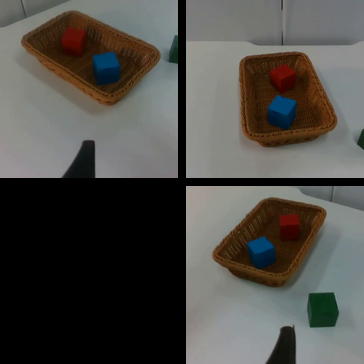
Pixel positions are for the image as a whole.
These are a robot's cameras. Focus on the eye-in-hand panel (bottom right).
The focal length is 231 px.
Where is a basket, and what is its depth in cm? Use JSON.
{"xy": [256, 277], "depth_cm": 50.1}
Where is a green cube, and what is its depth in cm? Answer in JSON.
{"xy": [323, 309], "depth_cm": 41.8}
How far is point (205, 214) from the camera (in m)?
0.749
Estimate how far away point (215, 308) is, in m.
0.491
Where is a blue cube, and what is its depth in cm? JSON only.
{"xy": [260, 251], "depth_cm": 51.9}
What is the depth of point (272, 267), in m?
0.554
